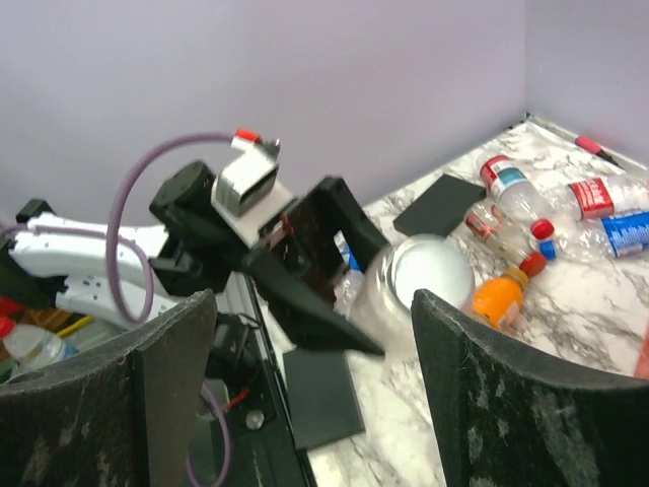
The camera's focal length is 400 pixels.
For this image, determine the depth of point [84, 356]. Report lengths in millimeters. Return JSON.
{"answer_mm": 88}
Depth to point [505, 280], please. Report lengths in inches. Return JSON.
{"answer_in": 23.0}
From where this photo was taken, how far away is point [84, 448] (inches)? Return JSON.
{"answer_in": 2.7}
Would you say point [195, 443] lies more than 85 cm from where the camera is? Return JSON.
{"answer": false}
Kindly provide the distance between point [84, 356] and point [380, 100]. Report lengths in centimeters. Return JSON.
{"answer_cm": 77.6}
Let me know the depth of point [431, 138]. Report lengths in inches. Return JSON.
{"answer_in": 34.6}
